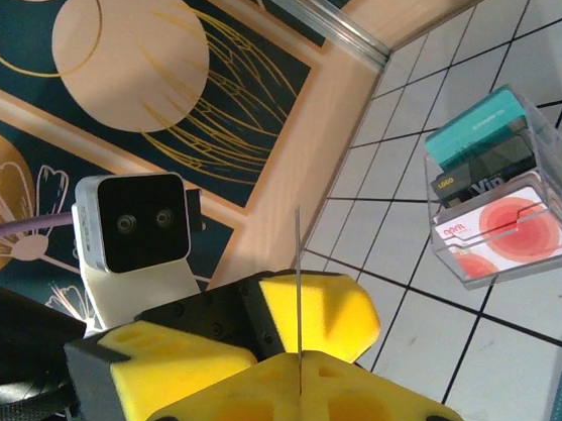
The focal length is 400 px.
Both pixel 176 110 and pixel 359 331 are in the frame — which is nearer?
pixel 359 331

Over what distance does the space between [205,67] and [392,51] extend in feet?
1.161

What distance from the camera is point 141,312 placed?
0.167 meters

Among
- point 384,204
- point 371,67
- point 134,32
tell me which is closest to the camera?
point 384,204

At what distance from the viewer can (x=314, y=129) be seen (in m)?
0.798

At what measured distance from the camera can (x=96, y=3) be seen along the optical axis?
677 millimetres

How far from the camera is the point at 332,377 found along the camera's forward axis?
0.250ft

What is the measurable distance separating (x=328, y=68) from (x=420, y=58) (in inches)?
8.48

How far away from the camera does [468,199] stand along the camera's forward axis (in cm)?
33.4

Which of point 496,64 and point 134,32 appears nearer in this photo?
point 496,64

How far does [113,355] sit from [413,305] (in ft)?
1.123

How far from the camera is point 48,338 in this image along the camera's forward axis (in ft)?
0.675

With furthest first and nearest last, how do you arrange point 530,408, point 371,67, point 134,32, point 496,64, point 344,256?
point 371,67, point 134,32, point 344,256, point 496,64, point 530,408

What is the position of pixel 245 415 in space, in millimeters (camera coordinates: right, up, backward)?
(-6, -37, -69)

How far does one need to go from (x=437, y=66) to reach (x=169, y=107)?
0.448 m

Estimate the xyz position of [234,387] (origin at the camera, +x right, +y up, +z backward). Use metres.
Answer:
(-0.009, -0.033, -0.072)

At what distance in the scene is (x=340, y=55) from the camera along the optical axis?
2.657 feet

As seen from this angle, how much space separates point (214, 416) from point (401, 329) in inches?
14.46

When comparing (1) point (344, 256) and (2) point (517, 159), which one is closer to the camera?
(2) point (517, 159)

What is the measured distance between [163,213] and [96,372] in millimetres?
89

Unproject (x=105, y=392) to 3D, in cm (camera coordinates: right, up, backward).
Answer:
(-4.9, -5.0, -10.9)

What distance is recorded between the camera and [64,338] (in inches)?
8.31

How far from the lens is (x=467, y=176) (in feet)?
1.077
